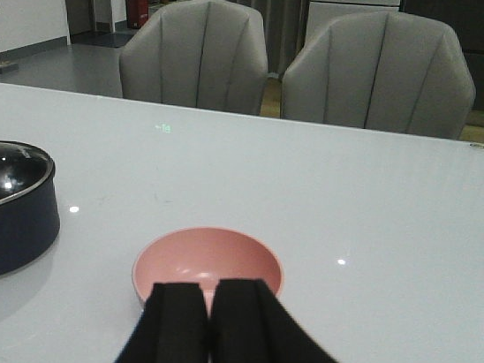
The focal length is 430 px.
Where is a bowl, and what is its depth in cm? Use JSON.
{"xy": [202, 255], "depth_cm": 44.1}
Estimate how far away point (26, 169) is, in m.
0.480
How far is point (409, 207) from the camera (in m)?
0.599
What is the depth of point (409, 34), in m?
1.153
